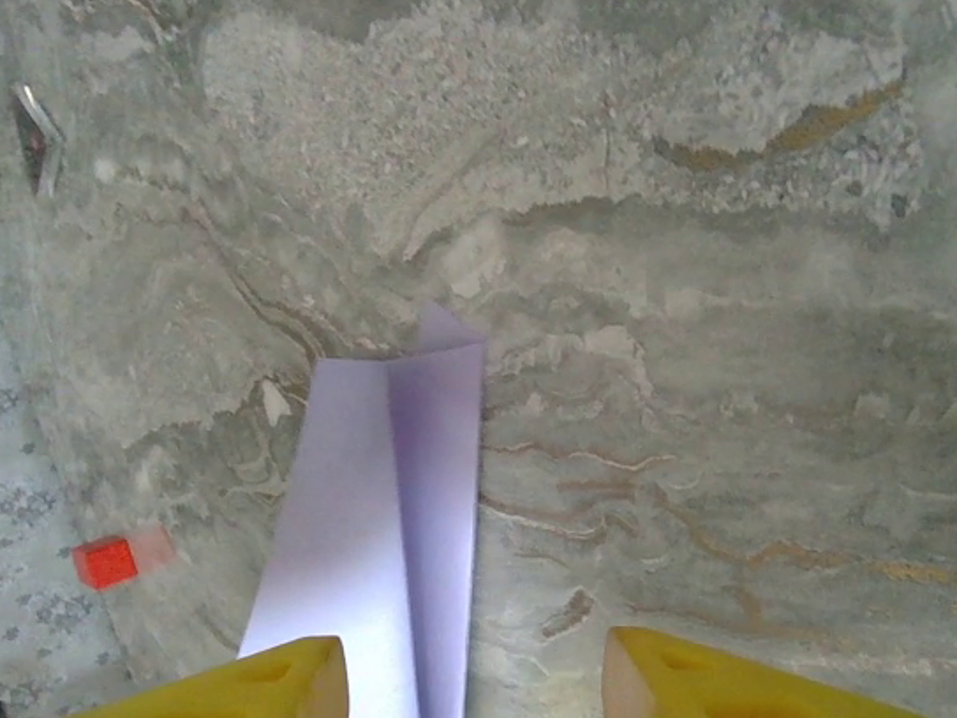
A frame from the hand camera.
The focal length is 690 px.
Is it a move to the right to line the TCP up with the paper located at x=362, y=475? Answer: no
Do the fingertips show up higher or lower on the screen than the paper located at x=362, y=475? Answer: The fingertips are lower in the frame.
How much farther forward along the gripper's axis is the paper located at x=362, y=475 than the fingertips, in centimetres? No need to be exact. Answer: Looks like 13 centimetres.
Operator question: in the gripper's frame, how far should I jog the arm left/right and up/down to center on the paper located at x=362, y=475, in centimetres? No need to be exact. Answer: Go 4 centimetres to the left and 5 centimetres down.
